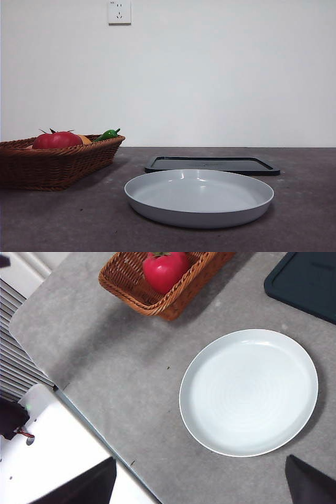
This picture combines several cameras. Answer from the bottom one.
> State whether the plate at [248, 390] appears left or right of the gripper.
Hmm, right.
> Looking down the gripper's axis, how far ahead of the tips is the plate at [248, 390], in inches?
10.0 inches more.
